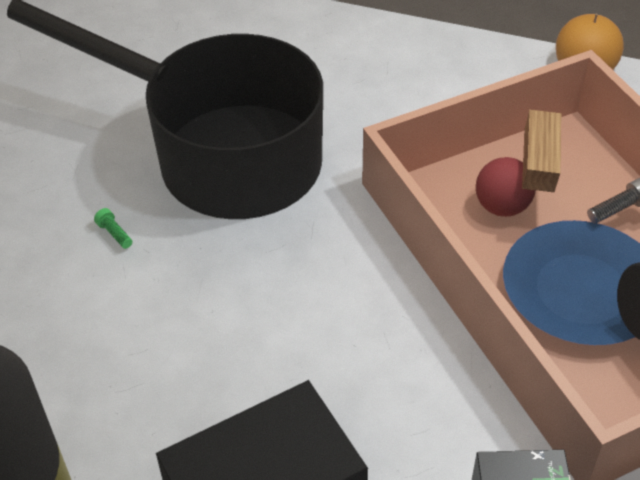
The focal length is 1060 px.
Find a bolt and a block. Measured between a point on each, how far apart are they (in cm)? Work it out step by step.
Bolt: at (616, 203), depth ≈ 98.2 cm
Block: at (542, 151), depth ≈ 96.3 cm
Difference in the image plane ≈ 8.6 cm
Depth difference = 98.2 - 96.3 = 1.9 cm
Total distance = sqrt(difference in the image plane^2 + depth difference^2) = sqrt(8.6^2 + 1.9^2) = 8.8 cm
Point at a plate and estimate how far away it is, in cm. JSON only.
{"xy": [571, 280], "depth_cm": 95.9}
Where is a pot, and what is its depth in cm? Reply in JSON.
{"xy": [221, 113], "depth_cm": 112.1}
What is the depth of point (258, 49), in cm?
107.2
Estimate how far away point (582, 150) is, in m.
1.08
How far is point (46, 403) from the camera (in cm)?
88.8
